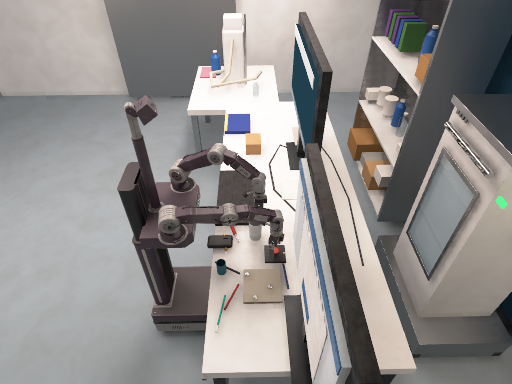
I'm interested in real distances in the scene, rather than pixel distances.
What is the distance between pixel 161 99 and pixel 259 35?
1.664 metres

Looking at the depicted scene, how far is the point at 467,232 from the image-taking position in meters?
1.760

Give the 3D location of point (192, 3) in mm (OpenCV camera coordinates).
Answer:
(-779, -2313, 4230)

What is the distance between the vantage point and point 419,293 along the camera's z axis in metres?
2.278

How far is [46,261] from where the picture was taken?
9.484ft

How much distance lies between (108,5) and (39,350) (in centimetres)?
387.0

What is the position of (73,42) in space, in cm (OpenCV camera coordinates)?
(-245.8, -201.4, 464.3)

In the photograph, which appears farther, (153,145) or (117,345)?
(153,145)

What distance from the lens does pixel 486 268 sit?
193.7cm

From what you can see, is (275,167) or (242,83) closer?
(275,167)

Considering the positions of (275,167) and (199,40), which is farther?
(199,40)

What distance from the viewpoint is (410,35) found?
9.155 feet

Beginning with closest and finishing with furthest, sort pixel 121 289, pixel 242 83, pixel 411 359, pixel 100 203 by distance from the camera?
pixel 411 359, pixel 121 289, pixel 100 203, pixel 242 83

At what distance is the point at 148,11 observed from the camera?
4.280m

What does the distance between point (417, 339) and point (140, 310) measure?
6.298 feet

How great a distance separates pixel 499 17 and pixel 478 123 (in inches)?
35.76

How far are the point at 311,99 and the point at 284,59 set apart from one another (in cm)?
324.4

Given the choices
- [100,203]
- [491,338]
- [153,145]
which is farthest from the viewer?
[153,145]

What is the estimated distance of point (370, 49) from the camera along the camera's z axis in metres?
3.338

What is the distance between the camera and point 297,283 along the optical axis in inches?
72.79

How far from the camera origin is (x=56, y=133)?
4364mm

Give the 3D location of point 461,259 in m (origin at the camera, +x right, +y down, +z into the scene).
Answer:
(1.119, 0.367, 1.876)

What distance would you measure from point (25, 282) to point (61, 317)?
1.663ft
